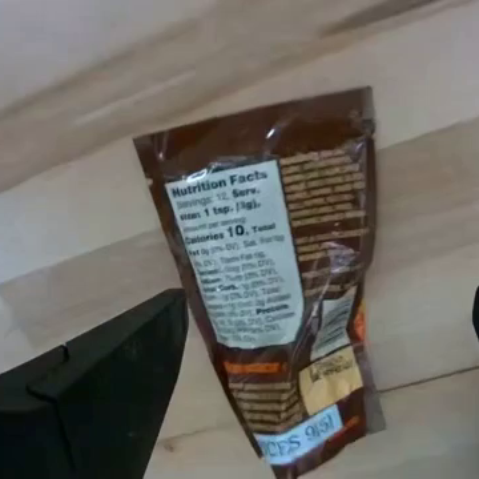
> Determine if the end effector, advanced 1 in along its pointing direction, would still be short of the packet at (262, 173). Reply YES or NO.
YES.
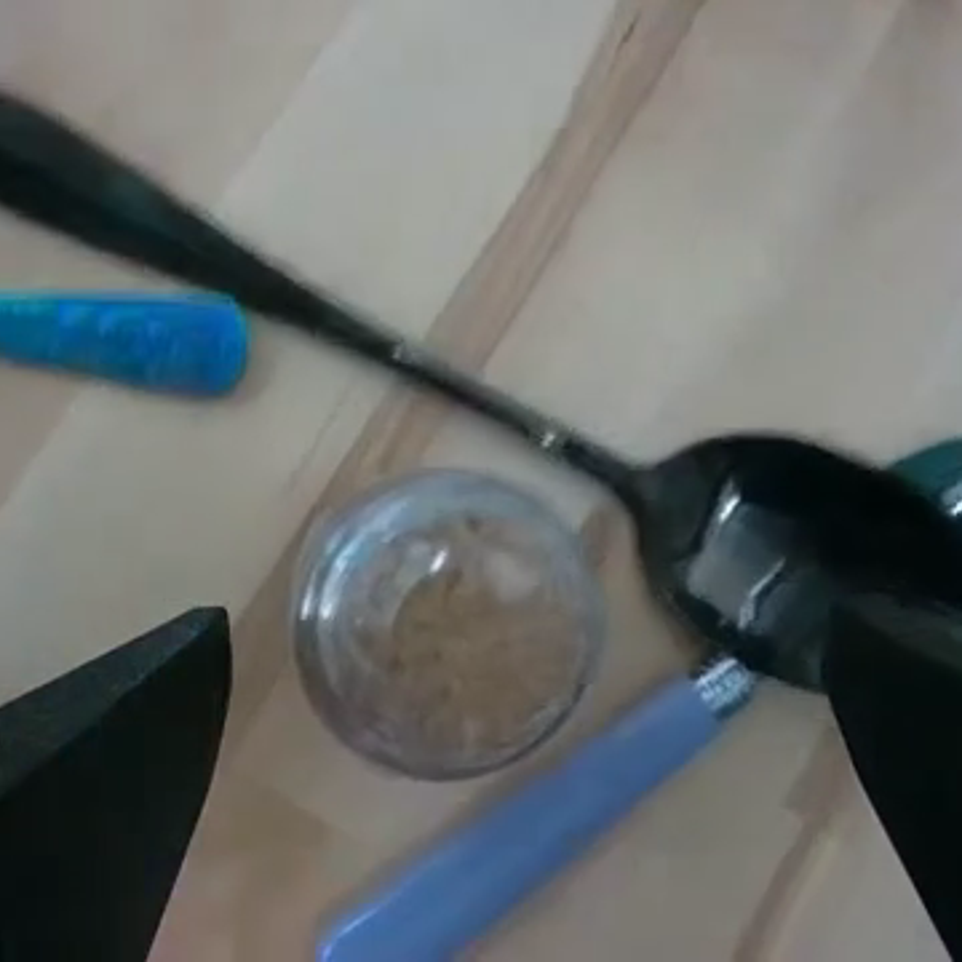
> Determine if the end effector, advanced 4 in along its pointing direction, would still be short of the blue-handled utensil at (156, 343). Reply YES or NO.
NO.
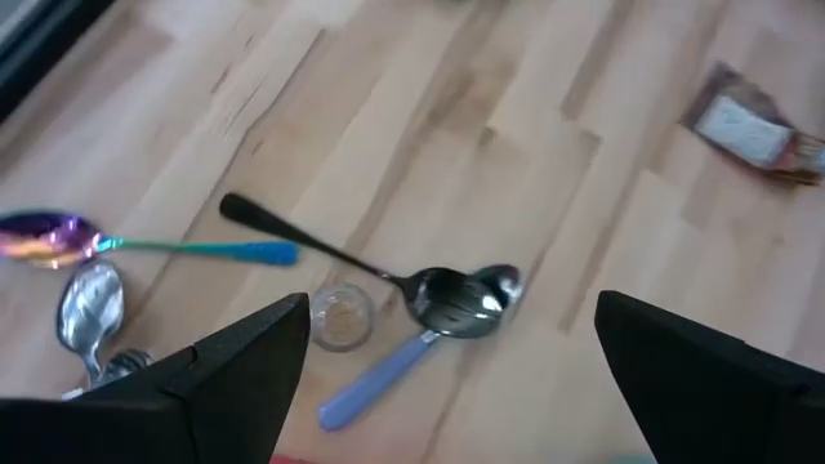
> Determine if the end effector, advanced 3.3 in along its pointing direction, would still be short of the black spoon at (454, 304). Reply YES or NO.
YES.
